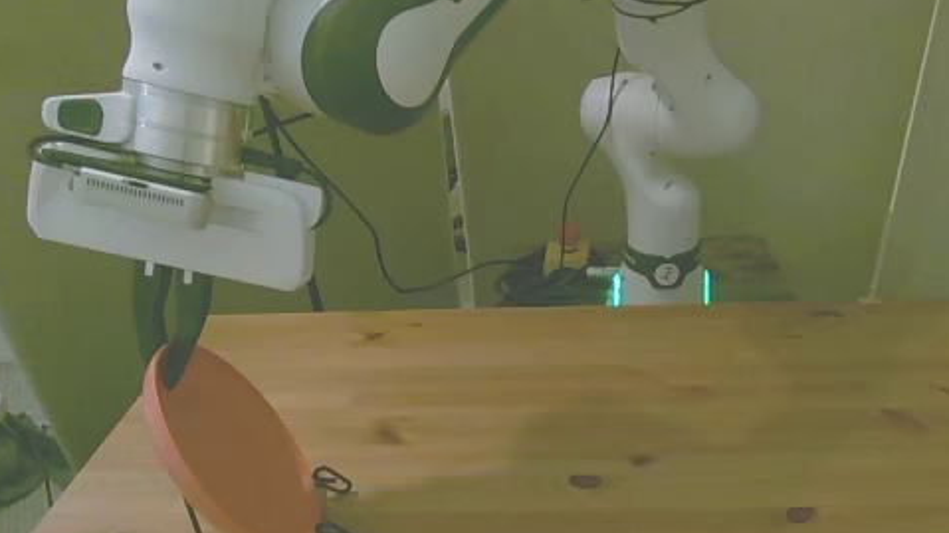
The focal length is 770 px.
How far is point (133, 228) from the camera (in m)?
0.559
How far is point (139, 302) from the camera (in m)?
0.581
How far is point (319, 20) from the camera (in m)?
0.516
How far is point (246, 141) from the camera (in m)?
0.557
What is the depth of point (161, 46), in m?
0.504
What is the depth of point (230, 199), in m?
0.555
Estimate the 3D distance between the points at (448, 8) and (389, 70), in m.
0.076
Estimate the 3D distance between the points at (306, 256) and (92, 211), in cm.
15.3
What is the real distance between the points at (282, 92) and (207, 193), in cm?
9.6
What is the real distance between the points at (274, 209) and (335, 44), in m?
0.124
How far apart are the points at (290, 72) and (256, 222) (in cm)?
10.9
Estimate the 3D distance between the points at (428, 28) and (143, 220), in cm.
24.7
